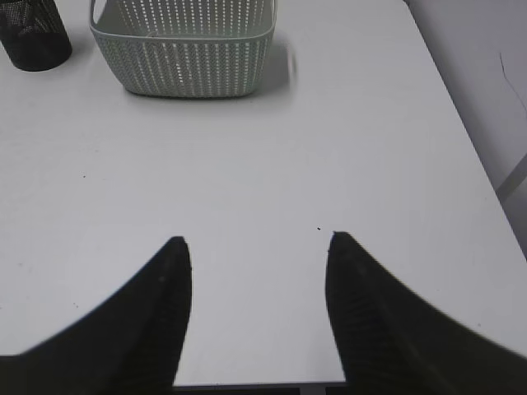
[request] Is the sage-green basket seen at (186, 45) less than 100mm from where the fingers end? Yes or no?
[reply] no
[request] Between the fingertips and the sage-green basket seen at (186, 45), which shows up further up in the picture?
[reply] the sage-green basket seen at (186, 45)
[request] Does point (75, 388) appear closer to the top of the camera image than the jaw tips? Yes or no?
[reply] no
